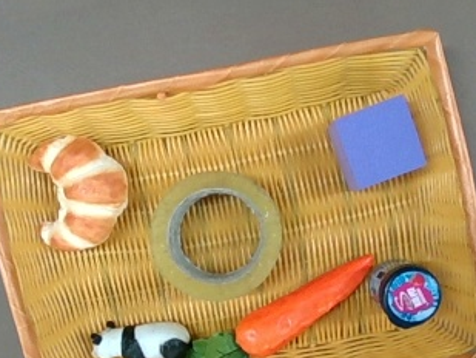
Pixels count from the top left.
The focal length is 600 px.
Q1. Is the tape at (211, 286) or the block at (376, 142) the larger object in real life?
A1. tape

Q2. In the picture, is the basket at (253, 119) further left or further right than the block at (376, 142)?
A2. left

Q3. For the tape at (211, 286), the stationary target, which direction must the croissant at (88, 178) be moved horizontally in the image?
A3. right

